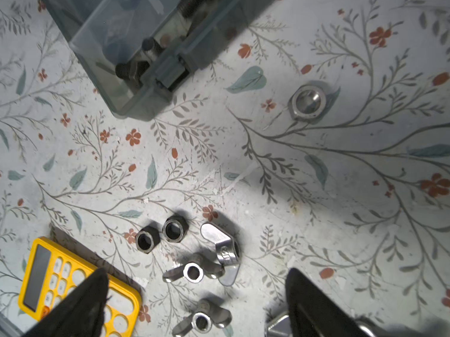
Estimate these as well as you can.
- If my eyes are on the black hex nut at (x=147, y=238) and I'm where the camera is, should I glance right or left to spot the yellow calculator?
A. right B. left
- B
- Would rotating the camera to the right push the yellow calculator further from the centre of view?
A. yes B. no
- A
